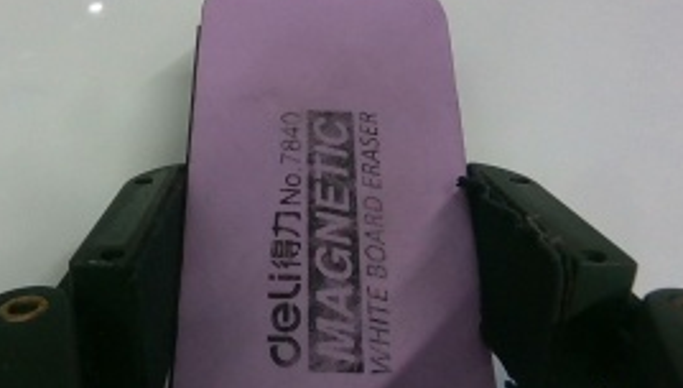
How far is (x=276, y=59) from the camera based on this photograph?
0.316ft

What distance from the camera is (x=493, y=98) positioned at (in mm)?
143

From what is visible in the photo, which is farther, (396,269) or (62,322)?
(396,269)

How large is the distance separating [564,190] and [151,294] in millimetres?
101

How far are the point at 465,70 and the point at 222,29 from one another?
0.071m

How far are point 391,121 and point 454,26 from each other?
0.221ft

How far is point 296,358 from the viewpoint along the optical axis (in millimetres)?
78

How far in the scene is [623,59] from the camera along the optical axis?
15.1 centimetres

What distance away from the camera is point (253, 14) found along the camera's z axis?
9.9cm

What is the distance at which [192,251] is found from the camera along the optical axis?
0.270 ft

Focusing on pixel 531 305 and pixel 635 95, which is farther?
pixel 635 95

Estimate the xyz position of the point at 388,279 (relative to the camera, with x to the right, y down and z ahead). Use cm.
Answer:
(0.7, 1.3, 8.5)

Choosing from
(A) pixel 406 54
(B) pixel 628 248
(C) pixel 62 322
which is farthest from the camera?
(B) pixel 628 248

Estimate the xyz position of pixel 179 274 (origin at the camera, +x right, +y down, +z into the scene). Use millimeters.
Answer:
(-25, 12, 82)

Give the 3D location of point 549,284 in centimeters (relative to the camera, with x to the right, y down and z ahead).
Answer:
(2.5, 1.1, 7.1)

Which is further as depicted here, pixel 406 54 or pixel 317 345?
pixel 406 54

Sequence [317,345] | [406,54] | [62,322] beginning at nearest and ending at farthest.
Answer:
[62,322], [317,345], [406,54]

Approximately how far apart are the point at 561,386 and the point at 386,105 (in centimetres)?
4.9

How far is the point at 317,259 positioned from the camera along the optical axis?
0.084 metres

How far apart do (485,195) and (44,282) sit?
9.2cm

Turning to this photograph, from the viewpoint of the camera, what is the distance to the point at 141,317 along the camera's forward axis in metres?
0.067

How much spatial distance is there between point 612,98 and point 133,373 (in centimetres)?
13.0

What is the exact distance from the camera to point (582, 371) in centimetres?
7.3
